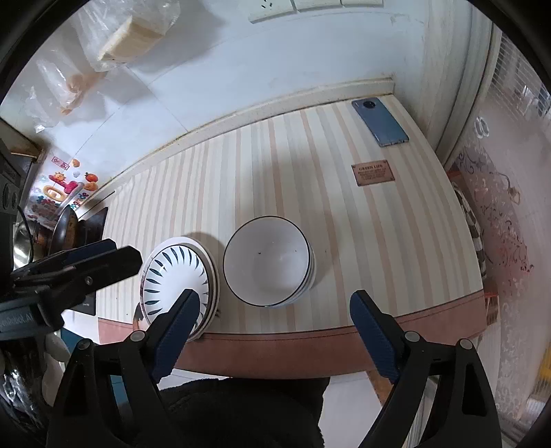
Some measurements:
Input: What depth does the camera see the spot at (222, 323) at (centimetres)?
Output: ~34.6 cm.
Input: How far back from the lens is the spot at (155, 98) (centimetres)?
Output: ~36.5 cm.
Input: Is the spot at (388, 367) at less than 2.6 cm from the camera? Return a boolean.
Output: False
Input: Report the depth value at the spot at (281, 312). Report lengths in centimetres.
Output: ~32.2 cm.
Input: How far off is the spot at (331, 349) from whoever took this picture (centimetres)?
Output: ~27.8 cm.
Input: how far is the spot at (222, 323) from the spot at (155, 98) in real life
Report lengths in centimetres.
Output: ~51.1 cm.
